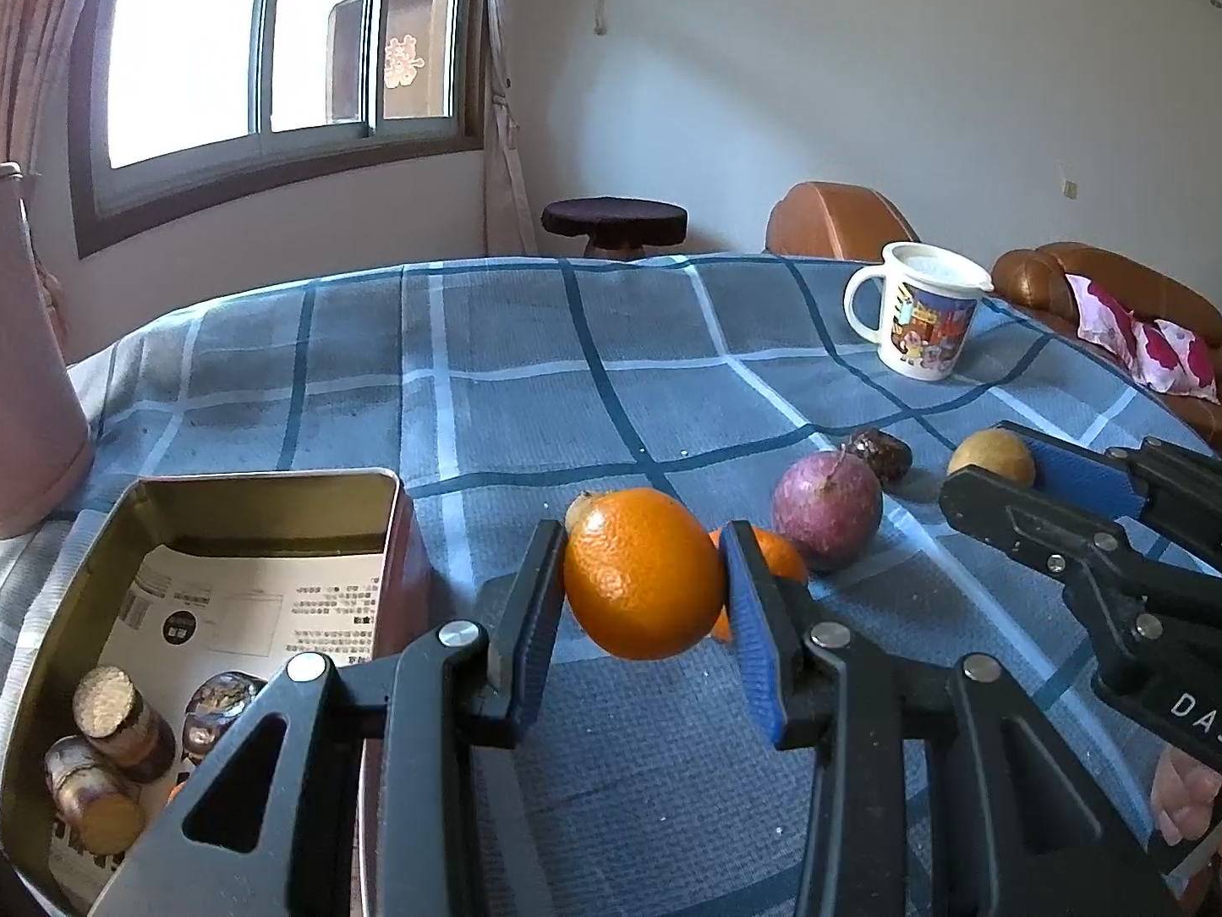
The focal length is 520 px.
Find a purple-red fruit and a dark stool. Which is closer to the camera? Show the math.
Purple-red fruit: at (826, 507), depth ~ 19.1 cm
Dark stool: at (613, 217), depth ~ 199.2 cm
Depths: 19.1 < 199.2
Answer: purple-red fruit
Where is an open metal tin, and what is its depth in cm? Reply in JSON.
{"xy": [270, 483], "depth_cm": 17.2}
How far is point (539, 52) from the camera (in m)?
2.14
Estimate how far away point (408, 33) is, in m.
1.59
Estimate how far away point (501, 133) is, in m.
2.11
